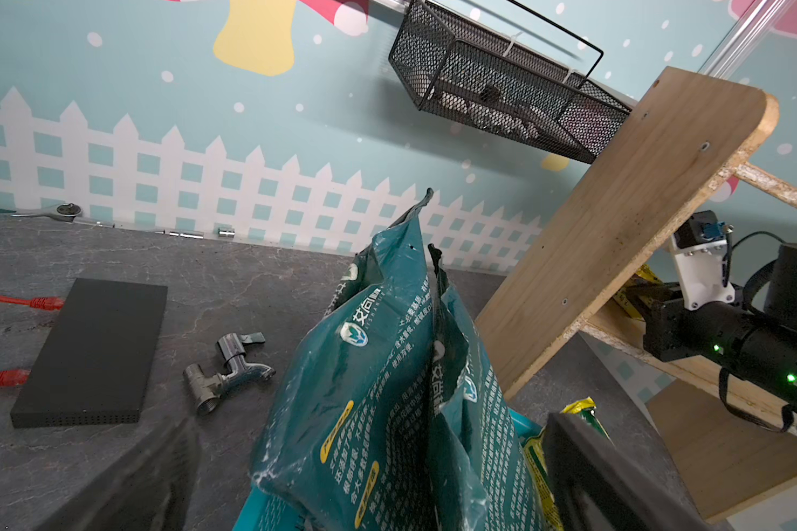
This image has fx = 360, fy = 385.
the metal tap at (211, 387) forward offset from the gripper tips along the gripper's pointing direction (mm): 228
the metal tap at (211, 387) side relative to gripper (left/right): left
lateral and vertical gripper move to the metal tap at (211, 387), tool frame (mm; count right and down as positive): -172, 241
